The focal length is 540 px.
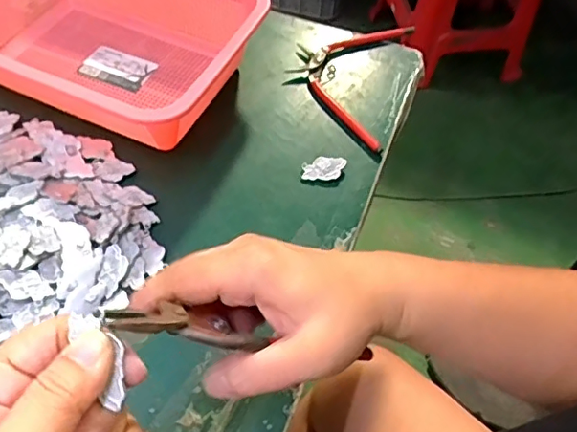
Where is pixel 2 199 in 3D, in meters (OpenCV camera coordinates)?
(-0.217, -0.013, 0.406)

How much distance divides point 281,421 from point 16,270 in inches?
8.22

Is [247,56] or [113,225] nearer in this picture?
[113,225]

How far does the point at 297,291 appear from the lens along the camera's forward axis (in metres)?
0.242

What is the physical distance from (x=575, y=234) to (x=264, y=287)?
1.216 metres

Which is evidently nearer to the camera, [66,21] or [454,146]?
[66,21]

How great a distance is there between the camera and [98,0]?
0.564m

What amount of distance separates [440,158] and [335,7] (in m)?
0.569

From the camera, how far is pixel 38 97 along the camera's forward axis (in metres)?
0.489

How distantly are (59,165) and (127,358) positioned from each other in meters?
0.283

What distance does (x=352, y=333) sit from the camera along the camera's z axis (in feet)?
0.805

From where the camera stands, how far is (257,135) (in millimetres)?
485

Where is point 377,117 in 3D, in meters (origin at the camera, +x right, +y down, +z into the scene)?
(0.082, -0.092, 0.497)

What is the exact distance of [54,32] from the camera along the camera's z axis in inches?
21.27

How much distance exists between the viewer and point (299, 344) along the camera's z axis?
23.8cm

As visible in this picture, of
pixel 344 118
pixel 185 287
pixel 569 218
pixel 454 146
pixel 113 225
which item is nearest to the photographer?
pixel 185 287

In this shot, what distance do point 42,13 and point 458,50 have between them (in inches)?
47.97

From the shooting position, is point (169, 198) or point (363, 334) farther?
point (169, 198)

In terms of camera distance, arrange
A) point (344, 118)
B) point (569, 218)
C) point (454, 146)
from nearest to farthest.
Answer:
point (344, 118), point (569, 218), point (454, 146)

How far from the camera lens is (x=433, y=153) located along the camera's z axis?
141.4cm

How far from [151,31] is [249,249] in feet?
1.315

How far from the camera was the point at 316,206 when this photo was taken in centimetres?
44.2

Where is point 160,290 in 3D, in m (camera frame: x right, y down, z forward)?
(-0.060, 0.034, 0.250)
